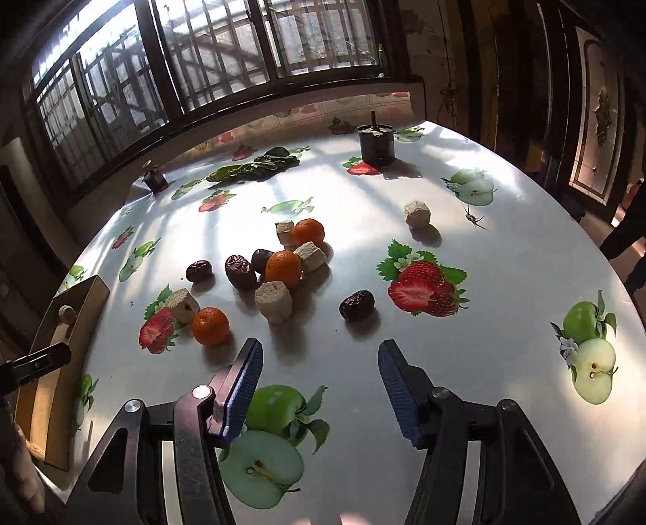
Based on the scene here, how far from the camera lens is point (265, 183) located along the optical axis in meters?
0.392

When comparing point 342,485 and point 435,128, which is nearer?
point 342,485

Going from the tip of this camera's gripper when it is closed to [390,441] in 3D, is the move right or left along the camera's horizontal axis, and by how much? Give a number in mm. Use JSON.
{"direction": "right", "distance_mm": 41}

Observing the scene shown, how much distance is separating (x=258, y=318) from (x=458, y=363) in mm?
160

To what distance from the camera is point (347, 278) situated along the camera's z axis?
21.4 cm

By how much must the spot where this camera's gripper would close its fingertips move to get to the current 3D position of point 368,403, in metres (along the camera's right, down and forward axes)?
(0.030, 0.043, 0.012)

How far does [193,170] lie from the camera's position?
0.598m

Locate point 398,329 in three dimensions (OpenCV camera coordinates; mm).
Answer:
(58, 37, 171)

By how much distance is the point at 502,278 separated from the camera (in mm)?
176

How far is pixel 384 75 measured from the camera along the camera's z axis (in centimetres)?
92.1

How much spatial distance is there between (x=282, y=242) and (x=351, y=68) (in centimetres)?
129.1

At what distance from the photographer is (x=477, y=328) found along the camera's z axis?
15.5 cm

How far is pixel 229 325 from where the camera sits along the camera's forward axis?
0.638ft

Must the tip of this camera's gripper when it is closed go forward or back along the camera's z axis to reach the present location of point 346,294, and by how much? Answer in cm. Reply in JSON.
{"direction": "forward", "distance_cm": 7.4}

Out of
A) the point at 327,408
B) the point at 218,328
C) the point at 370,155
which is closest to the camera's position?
the point at 327,408

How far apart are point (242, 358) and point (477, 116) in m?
1.464

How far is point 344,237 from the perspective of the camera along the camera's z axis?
0.253 m

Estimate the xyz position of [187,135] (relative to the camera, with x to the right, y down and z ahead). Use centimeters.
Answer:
(-70.6, -77.0, 102.7)

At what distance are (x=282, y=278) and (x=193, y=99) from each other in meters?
1.486

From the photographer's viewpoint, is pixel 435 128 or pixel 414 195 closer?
pixel 414 195

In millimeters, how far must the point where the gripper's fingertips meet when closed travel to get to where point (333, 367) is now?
42

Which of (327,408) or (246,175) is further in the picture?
(246,175)

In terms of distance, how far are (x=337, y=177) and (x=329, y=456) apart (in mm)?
350

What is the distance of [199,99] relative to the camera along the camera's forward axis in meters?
1.021

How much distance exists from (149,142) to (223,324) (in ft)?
5.294

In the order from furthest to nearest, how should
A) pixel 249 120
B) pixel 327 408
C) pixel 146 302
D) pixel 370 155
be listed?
pixel 249 120 → pixel 370 155 → pixel 146 302 → pixel 327 408

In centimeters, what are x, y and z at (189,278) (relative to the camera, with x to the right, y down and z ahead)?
(-14.2, -0.1, 24.5)
